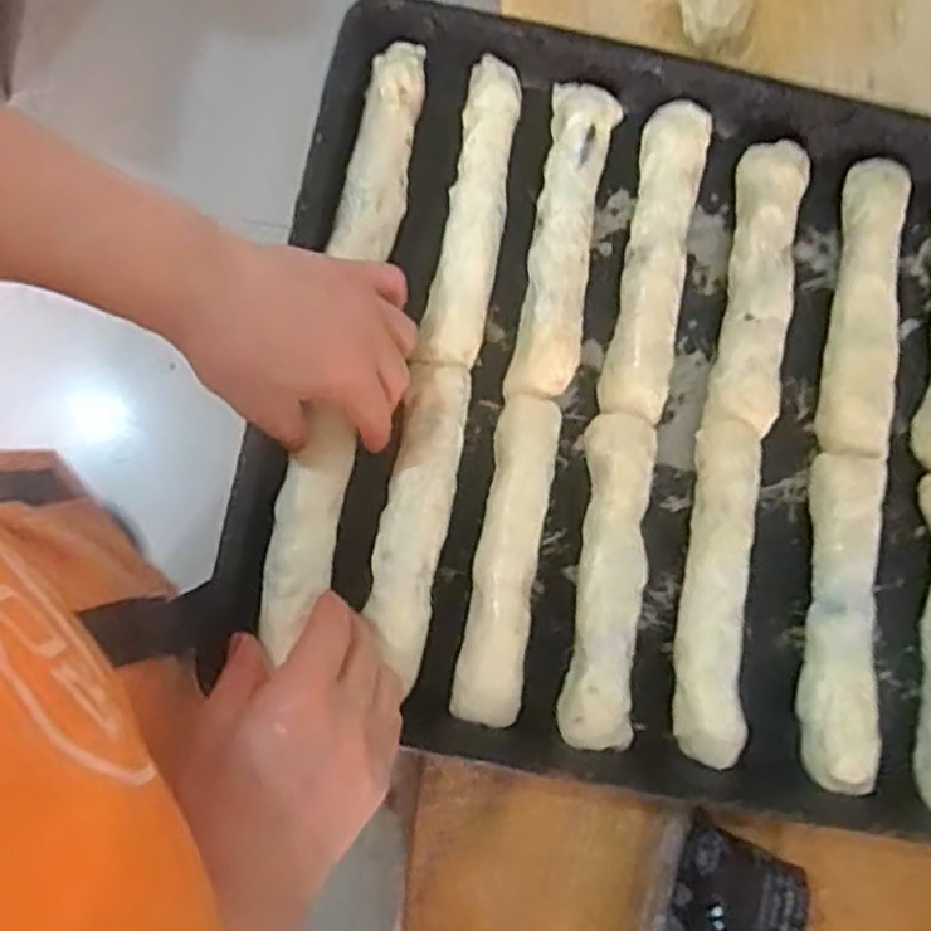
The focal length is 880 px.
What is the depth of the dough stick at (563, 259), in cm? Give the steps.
Edge pixels: (589, 86), (537, 397)
Real span: about 18.1 cm
Span in pixels = sqrt((589 - 537)^2 + (397 - 86)^2) = 315 px
Depth = focal length * real span / span in pixels = 880 * 18.1 / 315 = 50.6 cm
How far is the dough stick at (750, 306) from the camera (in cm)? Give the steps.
Edge pixels: (781, 140), (744, 424)
Real span: about 16.6 cm
Span in pixels = sqrt((781 - 744)^2 + (424 - 140)^2) = 286 px
Depth = focal length * real span / span in pixels = 880 * 16.6 / 286 = 51.1 cm
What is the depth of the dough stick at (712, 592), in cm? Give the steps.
Edge pixels: (727, 417), (707, 767)
Real span: about 19.5 cm
Span in pixels = sqrt((727 - 707)^2 + (767 - 417)^2) = 351 px
Depth = focal length * real span / span in pixels = 880 * 19.5 / 351 = 48.9 cm
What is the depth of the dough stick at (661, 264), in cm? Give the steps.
Edge pixels: (682, 100), (628, 414)
Real span: about 18.4 cm
Span in pixels = sqrt((682 - 628)^2 + (414 - 100)^2) = 319 px
Depth = focal length * real span / span in pixels = 880 * 18.4 / 319 = 50.8 cm
